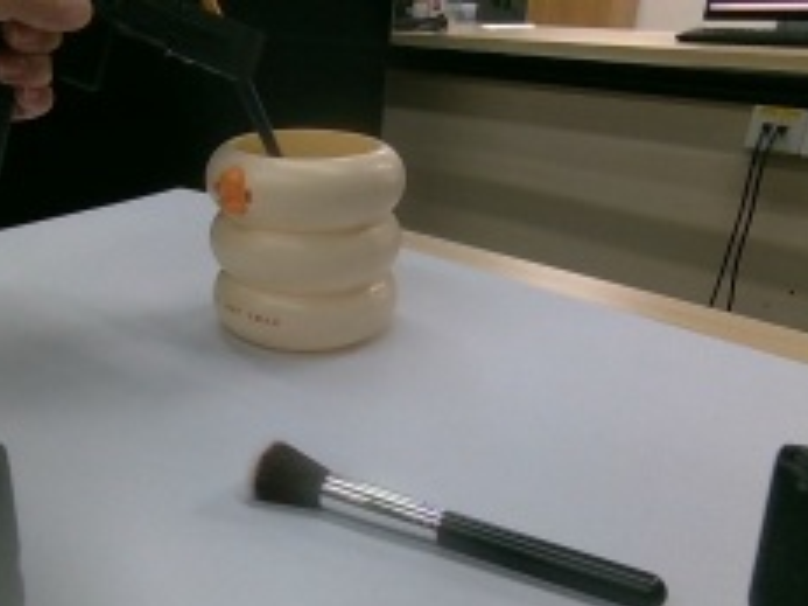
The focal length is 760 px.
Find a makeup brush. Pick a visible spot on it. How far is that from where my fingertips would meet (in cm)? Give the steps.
Where the fingertips would meet: pixel (377, 463), depth ~ 11.2 cm
Makeup brush: pixel (295, 481), depth ~ 28.2 cm
Ahead = object depth - fingertip depth = 28.2 - 11.2 = 17.0 cm
Right of the fingertips ~ -1.7 cm
Down from the fingertips ~ 1.7 cm
Total distance = sqrt(ahead**2 + right**2 + down**2) = sqrt(17.0**2 + (-1.7)**2 + 1.7**2) = 17.2 cm
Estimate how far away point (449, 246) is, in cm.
62.7
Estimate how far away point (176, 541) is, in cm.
27.0
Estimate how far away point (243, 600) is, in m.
0.243
